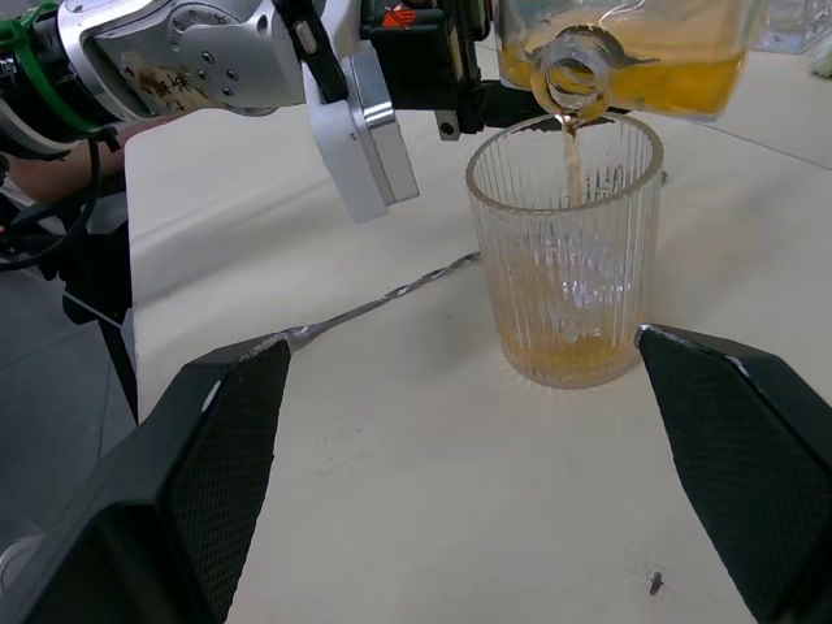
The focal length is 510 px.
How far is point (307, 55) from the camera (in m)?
0.162
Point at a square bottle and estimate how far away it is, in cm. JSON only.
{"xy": [623, 46], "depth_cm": 17.4}
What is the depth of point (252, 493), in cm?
8.0
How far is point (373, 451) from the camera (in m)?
0.222
